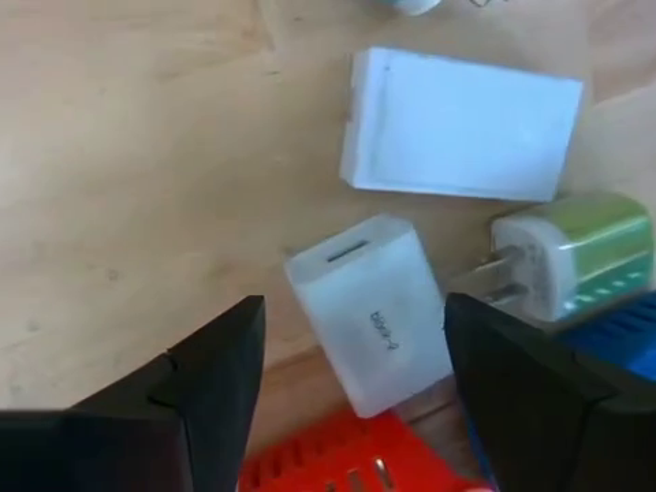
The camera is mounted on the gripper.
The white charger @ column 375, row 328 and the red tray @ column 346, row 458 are 0.044 metres apart.
